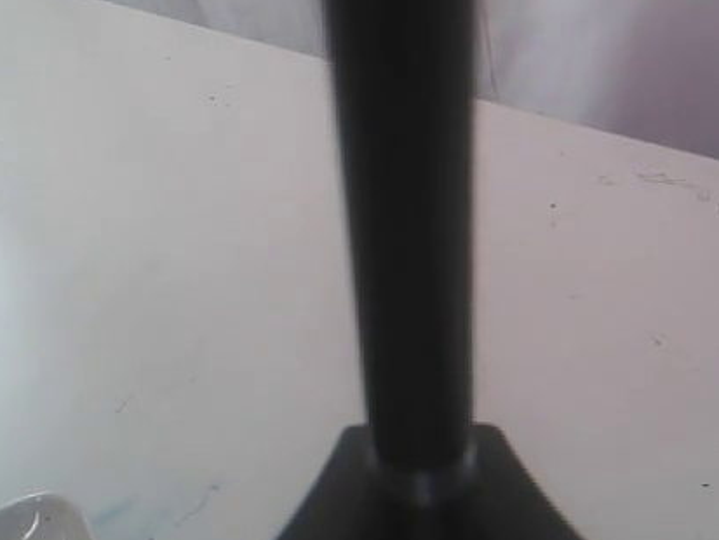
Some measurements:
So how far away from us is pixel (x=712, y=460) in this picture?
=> 34.6 centimeters
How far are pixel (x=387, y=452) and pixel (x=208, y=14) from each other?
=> 97.6 centimeters
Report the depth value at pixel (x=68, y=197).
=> 62.6 centimeters
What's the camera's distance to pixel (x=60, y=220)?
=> 60.9 centimeters
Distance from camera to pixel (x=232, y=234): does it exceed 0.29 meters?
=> yes
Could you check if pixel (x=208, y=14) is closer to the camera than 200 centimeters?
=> yes
